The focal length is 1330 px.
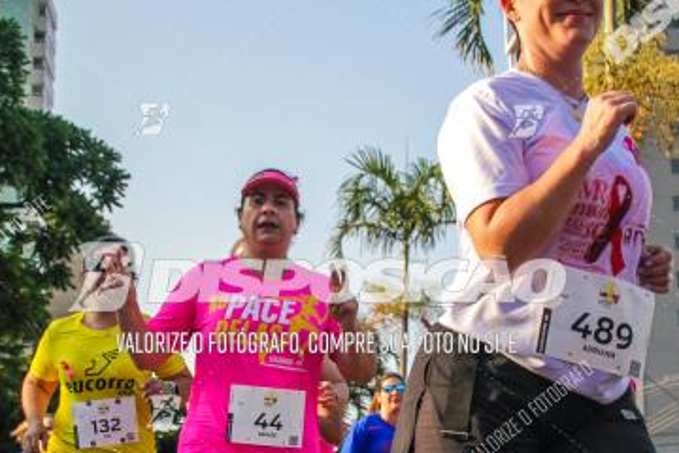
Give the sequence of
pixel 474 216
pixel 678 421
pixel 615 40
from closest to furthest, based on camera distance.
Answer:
pixel 474 216, pixel 615 40, pixel 678 421

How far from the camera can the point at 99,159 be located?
32.5 m

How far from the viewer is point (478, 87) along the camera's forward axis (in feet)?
10.7

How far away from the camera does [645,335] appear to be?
325cm

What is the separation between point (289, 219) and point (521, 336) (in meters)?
2.50

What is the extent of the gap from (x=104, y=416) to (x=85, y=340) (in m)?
0.48

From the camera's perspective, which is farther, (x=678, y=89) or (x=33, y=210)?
(x=33, y=210)

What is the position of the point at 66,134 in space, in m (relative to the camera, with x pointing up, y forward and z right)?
(2.15, 31.77, -6.46)

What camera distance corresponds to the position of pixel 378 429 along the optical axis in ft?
31.6

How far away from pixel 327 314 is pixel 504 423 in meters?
2.56

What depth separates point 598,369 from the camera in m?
3.13

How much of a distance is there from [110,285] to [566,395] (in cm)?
347

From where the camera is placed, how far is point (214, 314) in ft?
17.8

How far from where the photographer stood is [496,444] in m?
3.05

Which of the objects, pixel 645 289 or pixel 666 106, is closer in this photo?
pixel 645 289

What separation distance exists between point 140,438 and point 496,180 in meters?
3.70

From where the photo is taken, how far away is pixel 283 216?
5.46 metres

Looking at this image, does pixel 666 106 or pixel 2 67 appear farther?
pixel 2 67

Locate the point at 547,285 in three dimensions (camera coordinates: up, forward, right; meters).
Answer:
(-0.14, 3.15, 0.49)

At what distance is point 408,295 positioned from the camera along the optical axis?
25874 mm

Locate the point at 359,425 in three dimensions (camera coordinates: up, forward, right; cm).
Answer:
(-144, 957, 14)

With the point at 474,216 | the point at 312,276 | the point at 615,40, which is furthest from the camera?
the point at 615,40

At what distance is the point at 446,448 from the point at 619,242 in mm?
705
